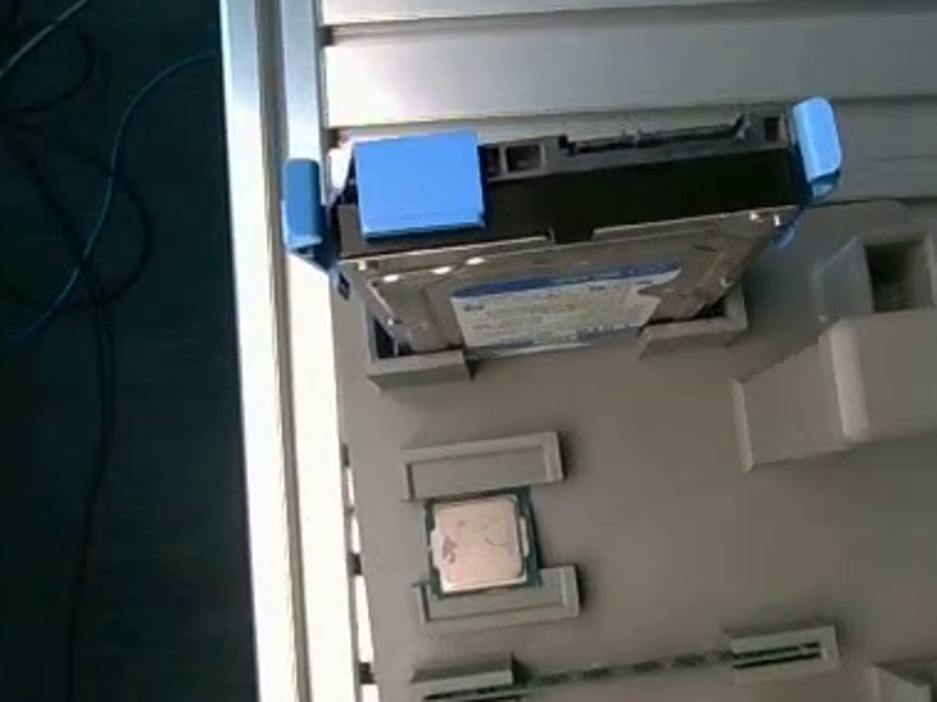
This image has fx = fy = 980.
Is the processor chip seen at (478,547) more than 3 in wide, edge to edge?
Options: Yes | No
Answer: No
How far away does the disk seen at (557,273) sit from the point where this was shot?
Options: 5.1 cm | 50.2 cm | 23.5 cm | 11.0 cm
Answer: 23.5 cm
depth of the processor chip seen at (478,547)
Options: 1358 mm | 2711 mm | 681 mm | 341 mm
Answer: 341 mm
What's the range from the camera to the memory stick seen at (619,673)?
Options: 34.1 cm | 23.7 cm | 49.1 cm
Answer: 34.1 cm
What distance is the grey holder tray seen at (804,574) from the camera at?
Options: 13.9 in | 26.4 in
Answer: 13.9 in
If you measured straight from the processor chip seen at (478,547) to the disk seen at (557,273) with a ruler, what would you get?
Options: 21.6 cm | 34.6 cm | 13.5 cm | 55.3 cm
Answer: 13.5 cm
